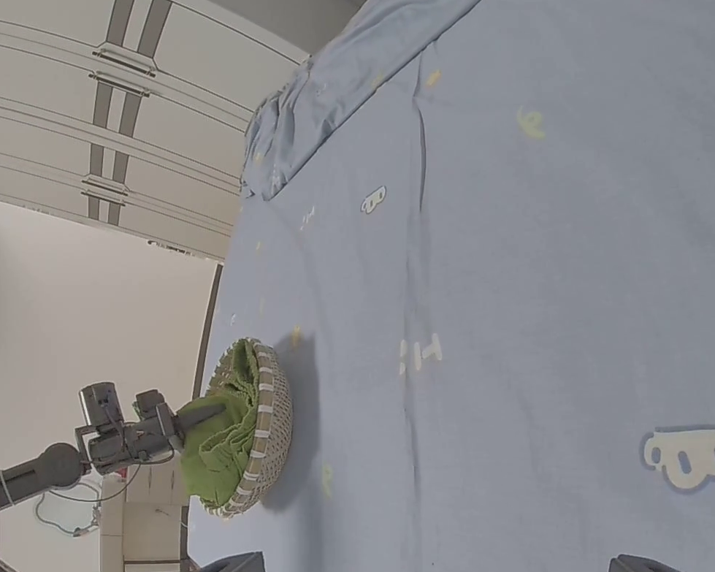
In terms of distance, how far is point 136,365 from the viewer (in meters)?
3.044

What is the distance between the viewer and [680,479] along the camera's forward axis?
129 millimetres

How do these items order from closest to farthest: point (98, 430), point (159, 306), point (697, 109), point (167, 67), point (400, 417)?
point (697, 109)
point (400, 417)
point (98, 430)
point (167, 67)
point (159, 306)

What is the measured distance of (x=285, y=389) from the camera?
501 millimetres

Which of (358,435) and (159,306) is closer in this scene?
(358,435)

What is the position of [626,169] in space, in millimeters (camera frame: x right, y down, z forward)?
(178, -90, 220)

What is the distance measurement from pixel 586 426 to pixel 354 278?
0.338 metres

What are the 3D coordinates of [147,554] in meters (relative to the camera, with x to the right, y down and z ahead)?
(-1.815, 2.016, 2.425)

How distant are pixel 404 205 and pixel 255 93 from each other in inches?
46.30

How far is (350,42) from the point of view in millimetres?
719

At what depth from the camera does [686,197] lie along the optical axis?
179 millimetres

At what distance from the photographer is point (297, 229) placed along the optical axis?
2.420 feet

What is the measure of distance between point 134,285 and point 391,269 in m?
3.472

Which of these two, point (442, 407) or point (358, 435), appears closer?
point (442, 407)

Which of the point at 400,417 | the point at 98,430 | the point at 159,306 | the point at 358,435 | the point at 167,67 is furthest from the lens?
the point at 159,306

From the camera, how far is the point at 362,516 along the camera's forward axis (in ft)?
1.064

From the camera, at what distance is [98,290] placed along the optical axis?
3.096m

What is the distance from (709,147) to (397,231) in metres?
0.311

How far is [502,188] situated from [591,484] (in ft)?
0.812

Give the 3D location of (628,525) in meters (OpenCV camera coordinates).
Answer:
(0.142, 0.122, 0.140)

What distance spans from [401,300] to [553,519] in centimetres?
25.0

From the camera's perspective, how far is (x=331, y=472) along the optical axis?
1.284 ft

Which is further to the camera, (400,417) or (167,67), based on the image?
(167,67)
